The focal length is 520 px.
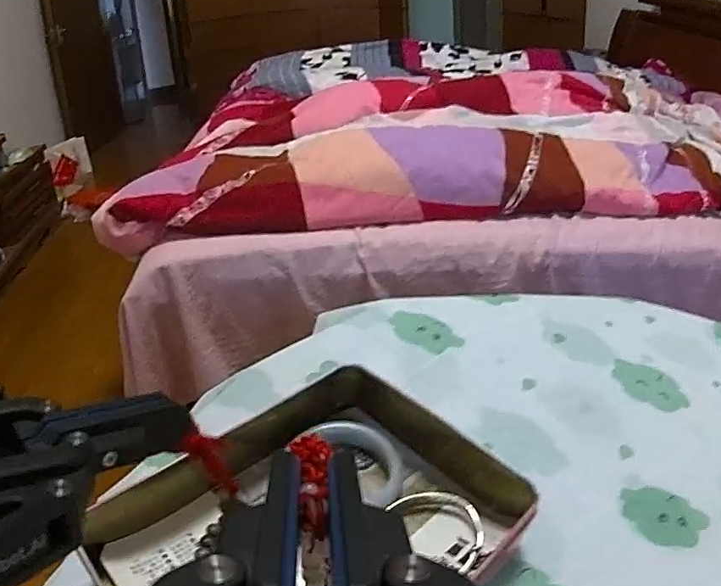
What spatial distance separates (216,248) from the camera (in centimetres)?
87.5

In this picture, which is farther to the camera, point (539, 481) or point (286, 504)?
point (539, 481)

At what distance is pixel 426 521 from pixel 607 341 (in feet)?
0.757

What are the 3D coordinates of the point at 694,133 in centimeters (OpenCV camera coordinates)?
(94.2, -46.0, 118.9)

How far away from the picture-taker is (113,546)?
0.231m

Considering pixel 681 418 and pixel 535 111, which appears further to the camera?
pixel 535 111

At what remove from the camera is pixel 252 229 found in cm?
89.3

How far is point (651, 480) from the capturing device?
28.7cm

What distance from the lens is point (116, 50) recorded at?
3792mm

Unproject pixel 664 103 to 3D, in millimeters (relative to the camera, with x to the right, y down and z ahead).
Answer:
(986, -619, 1386)

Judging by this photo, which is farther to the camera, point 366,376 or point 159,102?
point 159,102

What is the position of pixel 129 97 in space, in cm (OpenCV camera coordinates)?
(-192.0, -170.8, 390.6)

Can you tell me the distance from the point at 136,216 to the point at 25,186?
1391 mm

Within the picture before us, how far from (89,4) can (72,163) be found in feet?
4.737

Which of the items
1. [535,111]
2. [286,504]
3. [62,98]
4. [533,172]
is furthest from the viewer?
[62,98]

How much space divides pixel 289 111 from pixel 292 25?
2.104 meters

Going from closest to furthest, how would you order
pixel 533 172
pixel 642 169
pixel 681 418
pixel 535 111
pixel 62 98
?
pixel 681 418
pixel 533 172
pixel 642 169
pixel 535 111
pixel 62 98

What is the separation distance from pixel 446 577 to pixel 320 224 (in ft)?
2.772

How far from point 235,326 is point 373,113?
22.18 inches

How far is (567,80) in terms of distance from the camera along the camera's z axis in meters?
1.277

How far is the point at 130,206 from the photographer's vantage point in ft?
2.917

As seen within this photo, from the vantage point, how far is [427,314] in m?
0.439

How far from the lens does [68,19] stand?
8.753 ft
